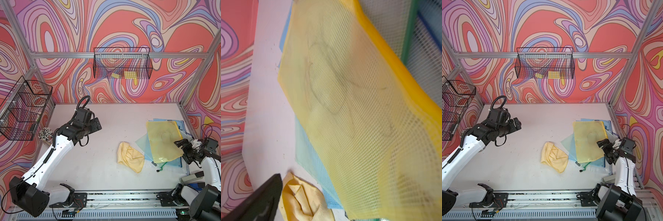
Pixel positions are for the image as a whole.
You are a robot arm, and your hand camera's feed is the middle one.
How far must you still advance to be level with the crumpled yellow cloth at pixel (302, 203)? About 12.4 centimetres along the axis.
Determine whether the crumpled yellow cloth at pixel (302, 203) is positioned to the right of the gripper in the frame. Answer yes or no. No.
